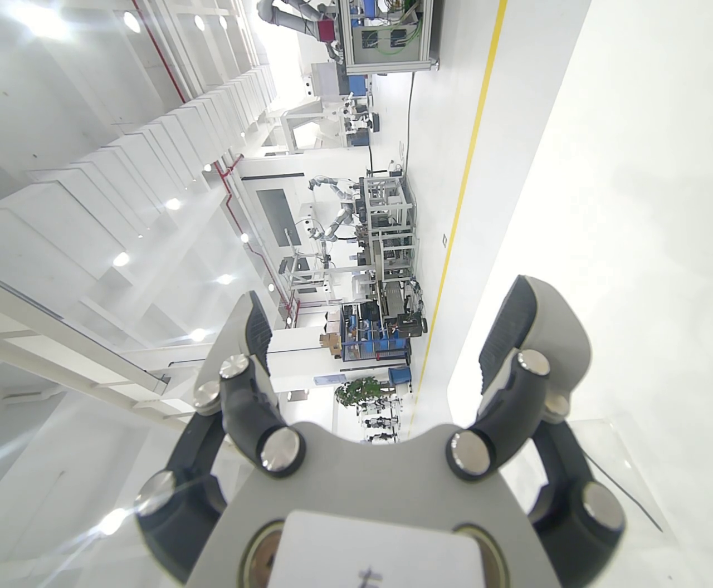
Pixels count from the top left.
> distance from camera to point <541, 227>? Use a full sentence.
The depth of point <541, 227> is 314 mm.
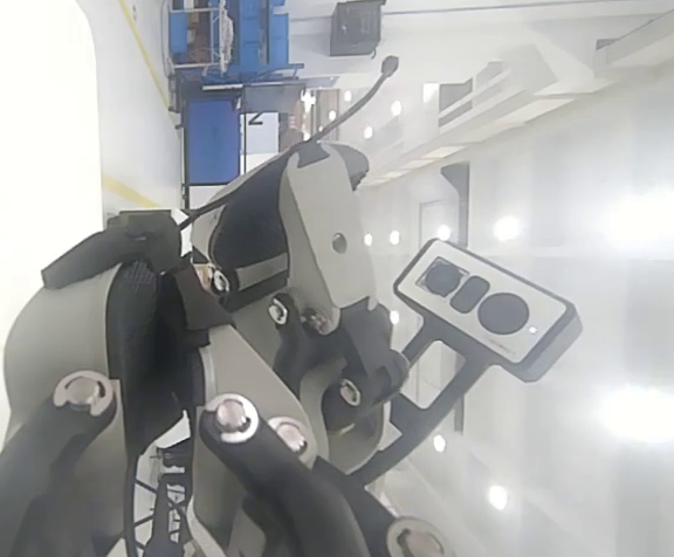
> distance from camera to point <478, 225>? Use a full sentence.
The depth of point <478, 225> is 6450 mm.
